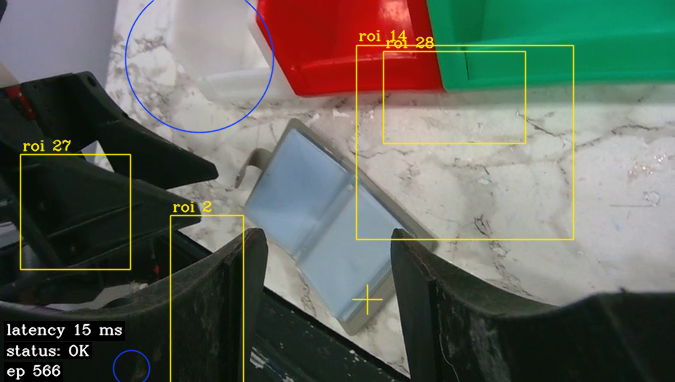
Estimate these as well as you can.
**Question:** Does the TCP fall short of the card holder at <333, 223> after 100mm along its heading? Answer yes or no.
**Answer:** no

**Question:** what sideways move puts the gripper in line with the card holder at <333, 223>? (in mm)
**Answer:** 1mm right

